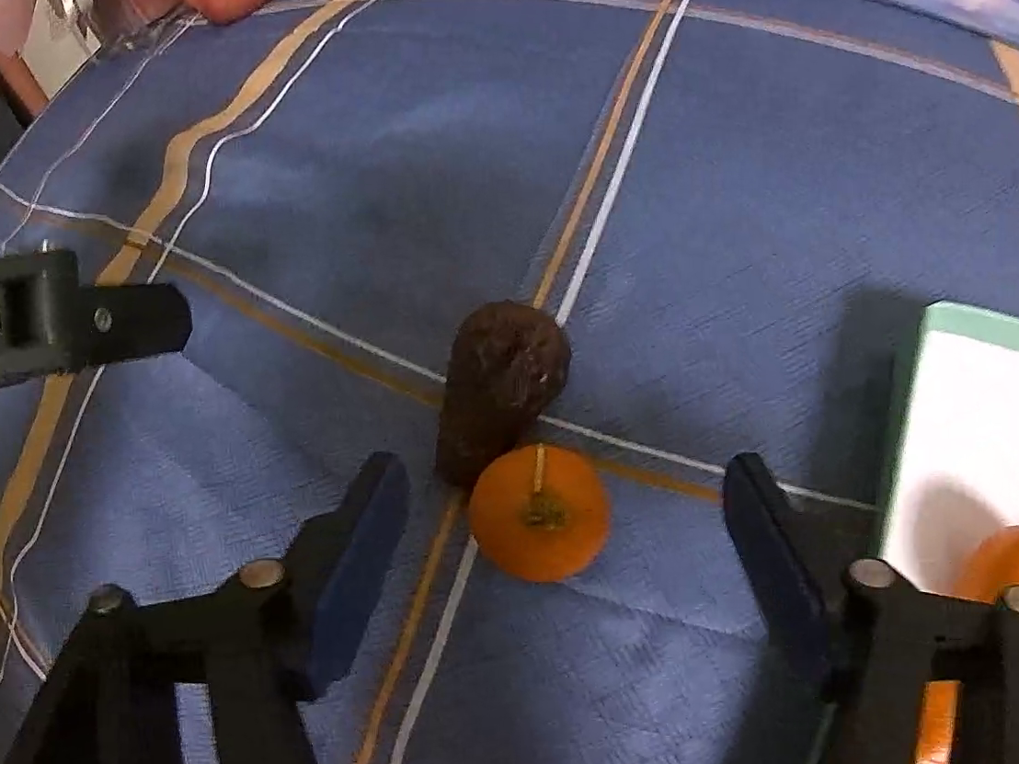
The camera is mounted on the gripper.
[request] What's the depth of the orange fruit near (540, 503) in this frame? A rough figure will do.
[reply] roughly 5 inches
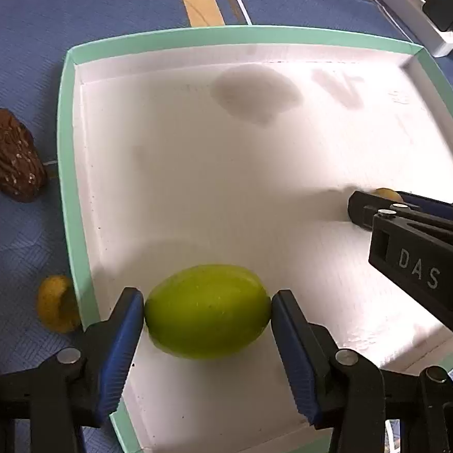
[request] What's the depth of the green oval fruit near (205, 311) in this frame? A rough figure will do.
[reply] roughly 4 inches
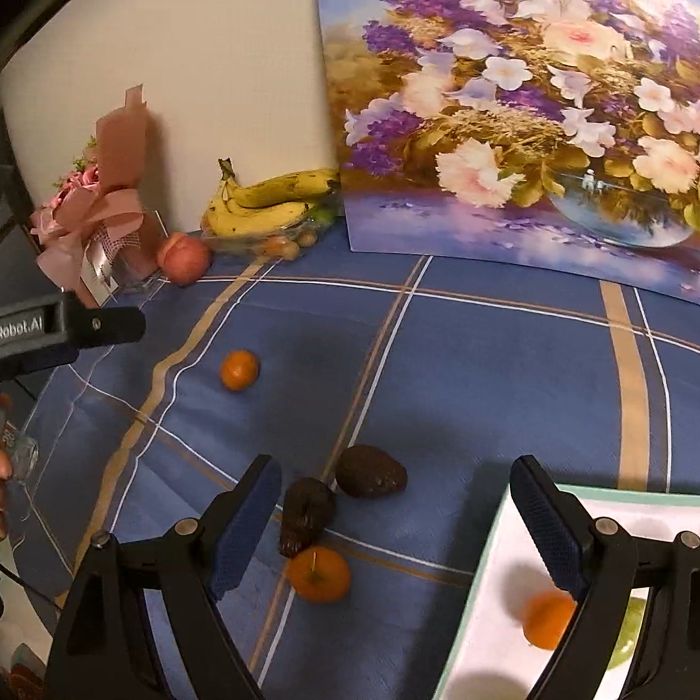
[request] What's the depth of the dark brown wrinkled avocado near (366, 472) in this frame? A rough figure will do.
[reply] roughly 8 inches
